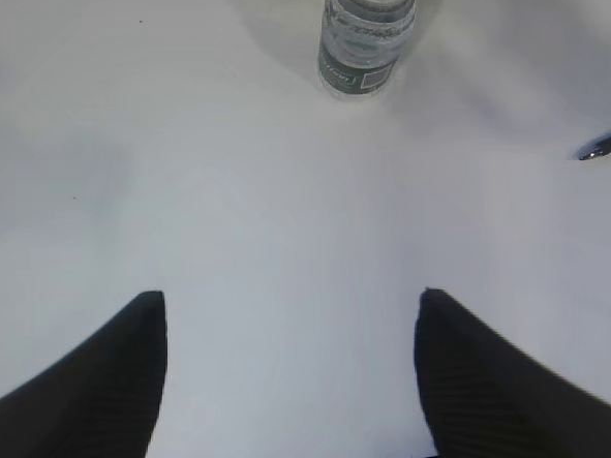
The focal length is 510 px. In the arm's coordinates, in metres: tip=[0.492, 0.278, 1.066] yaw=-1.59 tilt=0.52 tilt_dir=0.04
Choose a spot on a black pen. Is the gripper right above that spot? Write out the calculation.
Black pen: pixel (591, 152)
Where the gripper would land: (297, 288)
Gap right in the image ~ 0.234 m
Gap up in the image ~ 0.112 m
Image right, in the arm's axes = (cos(yaw), sin(yaw)) = (cos(-1.59), sin(-1.59)) = (-0.019, -1.000)
Image up, in the arm's axes = (-sin(yaw), cos(yaw)) = (1.000, -0.019)
Move = gap right * image right + gap up * image up = 0.234 * (-0.019, -1.000) + 0.112 * (1.000, -0.019) = (0.108, -0.236) m
Target = tip + move = (0.492, 0.278) + (0.108, -0.236) = (0.600, 0.042) m
Distance to move = sqrt(0.108**2 + (-0.236)**2) = 0.260 m
Lined up (within 0.02 m)? 0.260 >= 0.02, so no
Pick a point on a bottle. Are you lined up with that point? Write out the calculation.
Bottle: pixel (368, 19)
Where the gripper would land: (297, 288)
Gap right in the image ~ 0.041 m
Gap up in the image ~ 0.162 m
Image right, in the arm's axes = (cos(yaw), sin(yaw)) = (cos(-1.59), sin(-1.59)) = (-0.019, -1.000)
Image up, in the arm's axes = (-sin(yaw), cos(yaw)) = (1.000, -0.019)
Move = gap right * image right + gap up * image up = 0.041 * (-0.019, -1.000) + 0.162 * (1.000, -0.019) = (0.161, -0.044) m
Target = tip + move = (0.492, 0.278) + (0.161, -0.044) = (0.653, 0.234) m
Distance to move = sqrt(0.161**2 + (-0.044)**2) = 0.167 m
Lined up (within 0.02 m)? 0.167 >= 0.02, so no
